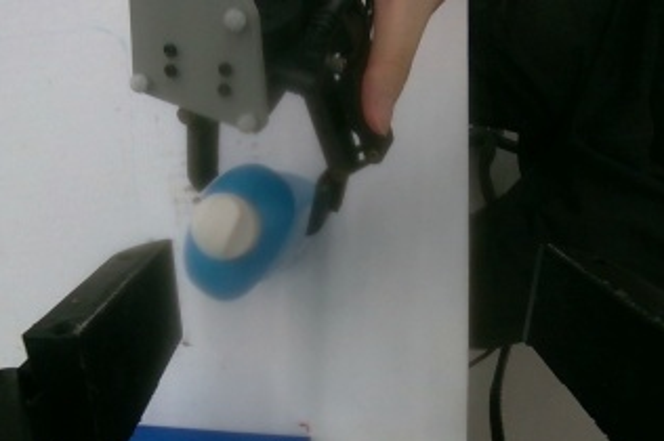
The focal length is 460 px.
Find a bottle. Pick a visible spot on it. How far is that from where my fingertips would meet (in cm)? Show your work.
Where the fingertips would meet: at (346, 282), depth ≈ 11.4 cm
Bottle: at (244, 232), depth ≈ 22.1 cm
Forward = object depth − fingertip depth = 22.1 − 11.4 = 10.7 cm
Right of the fingertips ≈ -4.0 cm
Down from the fingertips ≈ -1.7 cm
Straight-line distance = √(forward² + right² + down²) = √(10.7² + (-4.0)² + (-1.7)²) = 11.5 cm
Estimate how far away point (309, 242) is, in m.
0.409
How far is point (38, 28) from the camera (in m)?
0.427
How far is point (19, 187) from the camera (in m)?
0.445
